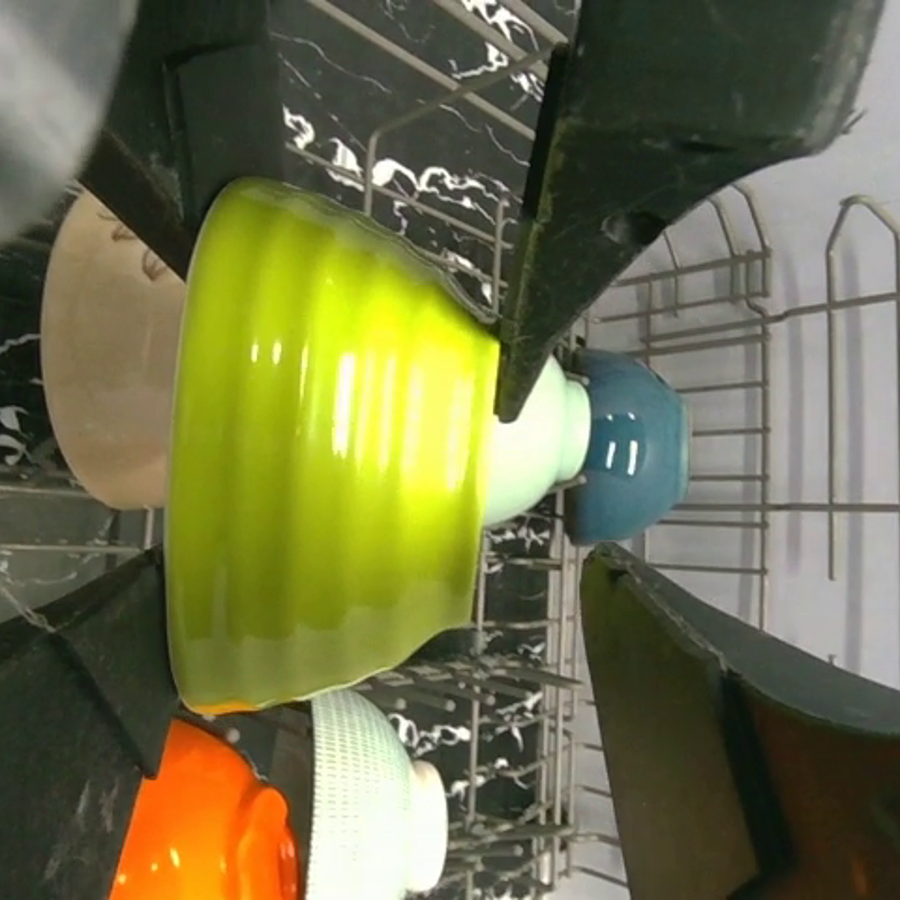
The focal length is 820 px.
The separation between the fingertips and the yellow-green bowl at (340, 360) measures 4 centimetres.
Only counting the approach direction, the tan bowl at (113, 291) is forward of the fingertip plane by 10 centimetres.
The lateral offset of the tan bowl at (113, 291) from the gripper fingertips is 8 centimetres to the left.
